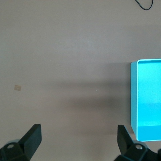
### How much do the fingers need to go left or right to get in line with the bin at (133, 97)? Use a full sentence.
Taken left-right from the claw, the bin at (133, 97) is located 7.7 in right.

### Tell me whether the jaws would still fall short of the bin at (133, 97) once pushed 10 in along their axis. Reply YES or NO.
YES

